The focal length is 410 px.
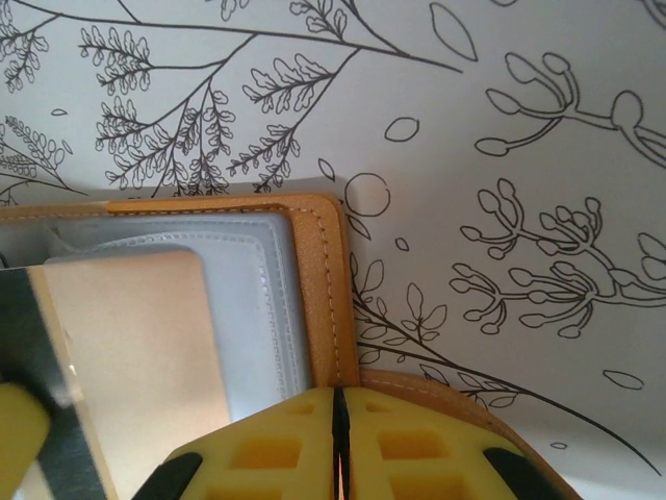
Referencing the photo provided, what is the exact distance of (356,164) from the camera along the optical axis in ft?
0.256

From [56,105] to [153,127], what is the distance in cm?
2.8

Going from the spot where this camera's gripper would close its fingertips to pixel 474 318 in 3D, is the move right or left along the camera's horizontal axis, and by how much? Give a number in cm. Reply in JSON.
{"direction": "right", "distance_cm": 2.6}

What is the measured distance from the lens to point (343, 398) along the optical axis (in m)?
0.082

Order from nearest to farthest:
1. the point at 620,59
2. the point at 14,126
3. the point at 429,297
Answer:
the point at 620,59, the point at 429,297, the point at 14,126

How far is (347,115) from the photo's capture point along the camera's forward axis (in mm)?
76

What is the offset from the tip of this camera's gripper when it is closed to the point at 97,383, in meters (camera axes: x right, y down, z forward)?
(-0.060, -0.002, 0.007)

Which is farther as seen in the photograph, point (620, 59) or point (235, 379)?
point (235, 379)

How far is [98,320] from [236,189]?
0.046m

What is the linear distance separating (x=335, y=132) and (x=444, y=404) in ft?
0.201

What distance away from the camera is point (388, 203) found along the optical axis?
0.079m

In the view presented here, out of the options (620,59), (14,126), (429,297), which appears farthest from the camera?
(14,126)

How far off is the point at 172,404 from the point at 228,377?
0.018 m

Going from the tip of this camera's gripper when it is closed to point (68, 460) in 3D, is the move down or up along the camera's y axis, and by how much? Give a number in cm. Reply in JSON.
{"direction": "down", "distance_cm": 2.1}

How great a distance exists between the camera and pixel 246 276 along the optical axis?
8.8cm

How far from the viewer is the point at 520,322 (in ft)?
0.255

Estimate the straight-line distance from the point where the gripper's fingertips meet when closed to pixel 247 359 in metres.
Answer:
0.024

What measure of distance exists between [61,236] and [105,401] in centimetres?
4.3

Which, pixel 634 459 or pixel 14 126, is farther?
pixel 14 126

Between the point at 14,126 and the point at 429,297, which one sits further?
the point at 14,126

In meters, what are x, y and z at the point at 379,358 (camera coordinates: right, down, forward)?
(0.010, 0.024, 0.090)

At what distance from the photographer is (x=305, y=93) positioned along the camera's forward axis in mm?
77

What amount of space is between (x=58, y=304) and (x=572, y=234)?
10.8 centimetres

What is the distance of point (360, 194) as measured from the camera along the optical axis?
0.080m

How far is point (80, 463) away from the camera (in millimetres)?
108

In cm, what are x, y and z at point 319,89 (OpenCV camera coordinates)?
(-0.3, -3.0, 7.6)

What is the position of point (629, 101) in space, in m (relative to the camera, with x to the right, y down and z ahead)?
(0.045, -0.023, 0.062)
